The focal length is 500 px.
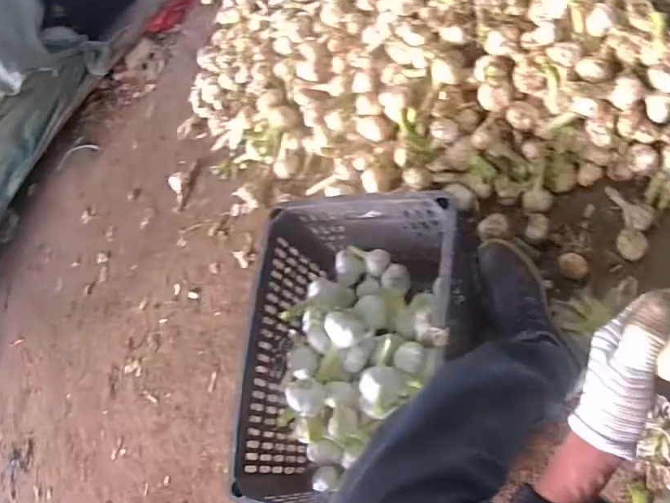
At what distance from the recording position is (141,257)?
1282 millimetres

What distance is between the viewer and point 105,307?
128.0 cm

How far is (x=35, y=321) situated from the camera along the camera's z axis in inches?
57.08

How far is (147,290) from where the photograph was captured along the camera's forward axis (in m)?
1.208

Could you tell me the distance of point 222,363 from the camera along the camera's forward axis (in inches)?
39.31

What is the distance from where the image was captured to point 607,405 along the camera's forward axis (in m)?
0.280

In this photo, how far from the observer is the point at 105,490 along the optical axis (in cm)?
103.2

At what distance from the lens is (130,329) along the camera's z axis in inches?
46.42

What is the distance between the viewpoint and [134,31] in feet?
5.640
